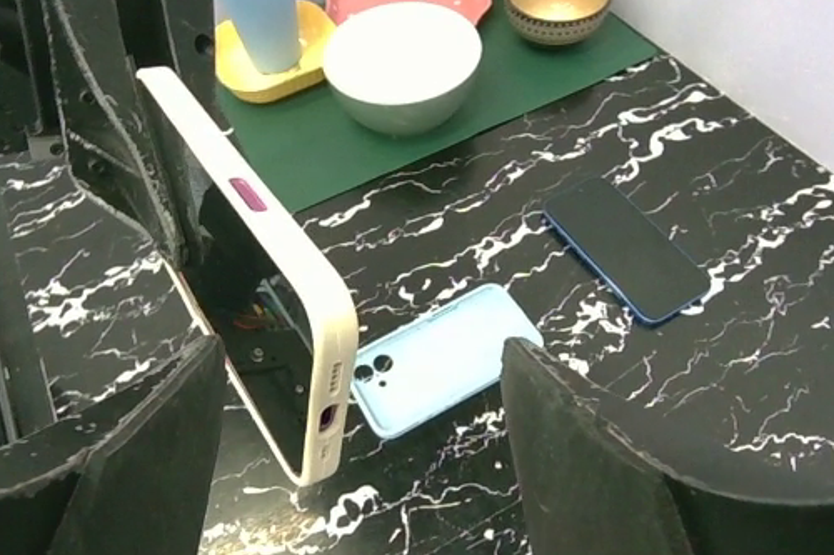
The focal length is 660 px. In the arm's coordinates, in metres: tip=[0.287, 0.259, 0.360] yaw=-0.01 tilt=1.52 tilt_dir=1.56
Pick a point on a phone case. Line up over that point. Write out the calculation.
Phone case: at (439, 359)
Going straight down, the gripper lands at: (368, 378)
Gap right in the picture ≈ 0.026 m
Gap up in the picture ≈ 0.183 m
Picture right, in the arm's axes = (cos(yaw), sin(yaw)) = (cos(-0.01), sin(-0.01)) = (1.000, -0.010)
Picture up, in the arm's axes = (-sin(yaw), cos(yaw)) = (0.010, 1.000)
Move = gap right · picture right + gap up · picture up = 0.026 · (1.000, -0.010) + 0.183 · (0.010, 1.000) = (0.028, 0.183) m
Target = tip + move = (0.287, 0.259) + (0.028, 0.183) = (0.315, 0.442) m
Distance to move = √(0.028² + 0.183²) = 0.185 m
Lined up already (within 0.02 m)? 0.185 ≥ 0.02, so no
